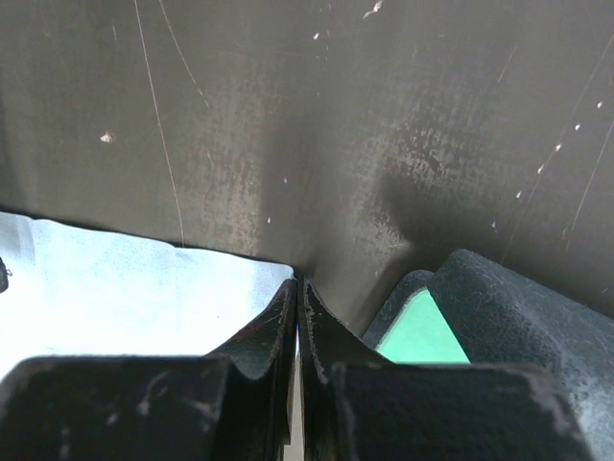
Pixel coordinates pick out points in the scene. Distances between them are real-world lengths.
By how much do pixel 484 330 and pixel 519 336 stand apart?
0.034ft

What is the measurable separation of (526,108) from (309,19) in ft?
0.251

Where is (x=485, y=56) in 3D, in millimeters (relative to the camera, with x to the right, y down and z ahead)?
(57, -56, 118)

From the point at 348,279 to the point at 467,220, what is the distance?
50 mm

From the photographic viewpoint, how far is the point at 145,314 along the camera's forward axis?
0.522ft

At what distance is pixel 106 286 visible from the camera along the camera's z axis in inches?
6.07

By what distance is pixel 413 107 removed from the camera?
0.408ft

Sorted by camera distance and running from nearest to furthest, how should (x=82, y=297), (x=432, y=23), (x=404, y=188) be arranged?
1. (x=432, y=23)
2. (x=404, y=188)
3. (x=82, y=297)

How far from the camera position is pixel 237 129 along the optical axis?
0.422 ft

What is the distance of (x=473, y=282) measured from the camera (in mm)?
102

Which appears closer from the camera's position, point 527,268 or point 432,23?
point 432,23

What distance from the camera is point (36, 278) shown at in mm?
153

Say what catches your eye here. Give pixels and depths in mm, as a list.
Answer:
- cloth (134, 288): 154 mm

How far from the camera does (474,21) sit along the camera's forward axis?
11.4 cm

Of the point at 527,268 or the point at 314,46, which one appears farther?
the point at 527,268

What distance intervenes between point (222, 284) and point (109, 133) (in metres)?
0.069

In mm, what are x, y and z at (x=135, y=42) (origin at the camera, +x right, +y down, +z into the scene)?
(-55, -61, 119)

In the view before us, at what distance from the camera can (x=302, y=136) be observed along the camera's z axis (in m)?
0.129
